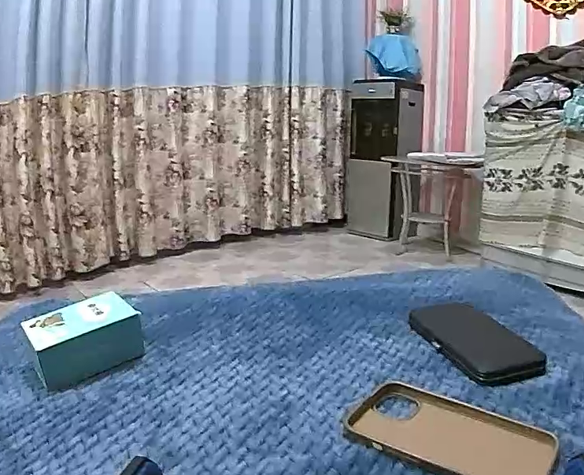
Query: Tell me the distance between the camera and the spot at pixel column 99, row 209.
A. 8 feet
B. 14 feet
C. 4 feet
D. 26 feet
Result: A
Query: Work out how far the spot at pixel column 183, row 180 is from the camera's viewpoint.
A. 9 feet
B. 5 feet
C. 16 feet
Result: A
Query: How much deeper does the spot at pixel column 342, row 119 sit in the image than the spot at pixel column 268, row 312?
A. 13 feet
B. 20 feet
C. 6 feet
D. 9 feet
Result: D
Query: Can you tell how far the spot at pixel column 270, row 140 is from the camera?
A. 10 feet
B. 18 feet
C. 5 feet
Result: A
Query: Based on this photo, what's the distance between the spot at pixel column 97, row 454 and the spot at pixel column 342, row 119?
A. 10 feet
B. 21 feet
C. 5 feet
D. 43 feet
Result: A
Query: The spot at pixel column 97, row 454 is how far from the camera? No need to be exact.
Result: 1 foot
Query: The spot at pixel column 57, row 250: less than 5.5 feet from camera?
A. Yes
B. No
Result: B
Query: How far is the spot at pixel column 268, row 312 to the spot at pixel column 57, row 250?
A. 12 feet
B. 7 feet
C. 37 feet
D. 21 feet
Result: B
